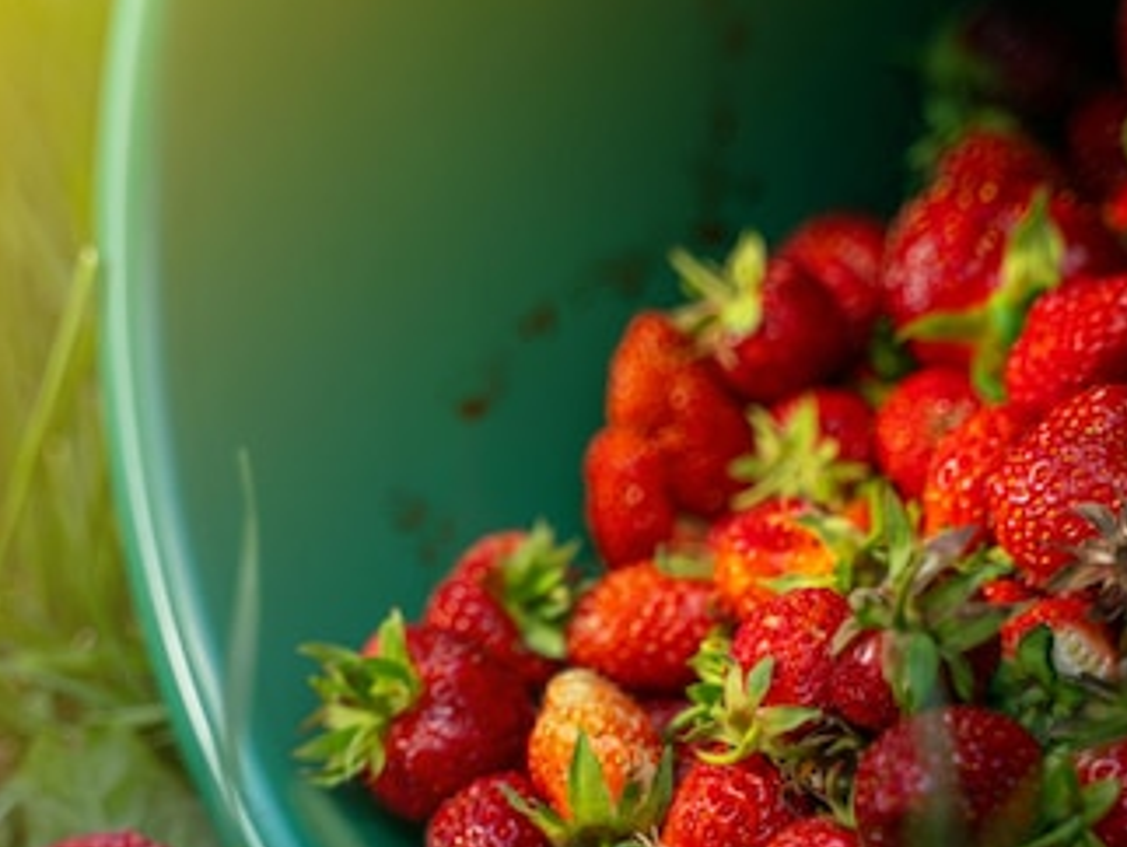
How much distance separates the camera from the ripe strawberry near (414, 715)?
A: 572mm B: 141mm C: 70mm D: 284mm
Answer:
A
